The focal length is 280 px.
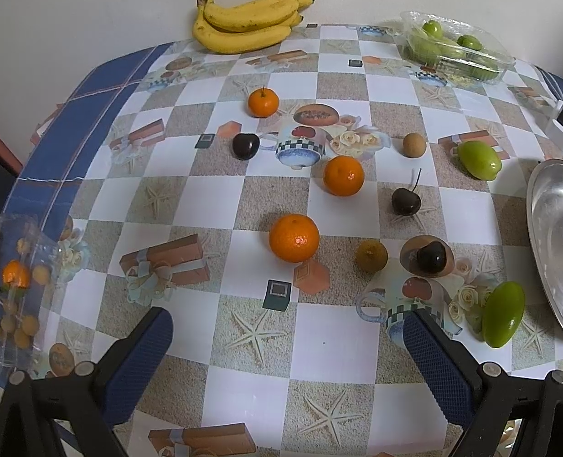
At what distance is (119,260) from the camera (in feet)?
0.849

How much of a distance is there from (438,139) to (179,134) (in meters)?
0.317

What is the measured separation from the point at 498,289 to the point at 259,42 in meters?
0.469

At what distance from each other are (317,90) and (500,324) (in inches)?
13.06

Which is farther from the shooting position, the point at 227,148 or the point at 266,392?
the point at 227,148

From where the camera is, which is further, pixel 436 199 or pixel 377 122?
pixel 377 122

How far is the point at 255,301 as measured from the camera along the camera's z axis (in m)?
0.225

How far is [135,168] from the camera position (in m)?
0.315

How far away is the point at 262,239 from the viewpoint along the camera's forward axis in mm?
250

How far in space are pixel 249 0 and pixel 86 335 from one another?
1.933ft

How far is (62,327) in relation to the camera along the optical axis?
0.758 feet

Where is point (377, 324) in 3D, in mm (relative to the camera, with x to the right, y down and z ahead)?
(75, 76, 203)

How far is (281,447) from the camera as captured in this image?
168mm

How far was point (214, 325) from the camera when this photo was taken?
0.220m

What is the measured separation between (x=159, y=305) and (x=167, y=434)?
0.120 m

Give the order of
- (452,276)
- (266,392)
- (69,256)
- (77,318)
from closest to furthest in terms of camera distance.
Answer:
(266,392), (452,276), (77,318), (69,256)

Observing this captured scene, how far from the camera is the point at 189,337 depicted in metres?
0.218

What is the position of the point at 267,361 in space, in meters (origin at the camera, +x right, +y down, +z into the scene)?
(-0.011, 0.104, 0.203)

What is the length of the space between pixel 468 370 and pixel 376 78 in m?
0.376

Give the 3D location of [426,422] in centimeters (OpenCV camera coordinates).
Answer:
(11.3, 15.4, 16.0)

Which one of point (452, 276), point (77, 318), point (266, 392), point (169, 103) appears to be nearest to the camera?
point (266, 392)

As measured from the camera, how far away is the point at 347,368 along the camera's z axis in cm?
19.2

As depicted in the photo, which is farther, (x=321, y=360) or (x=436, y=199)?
(x=436, y=199)
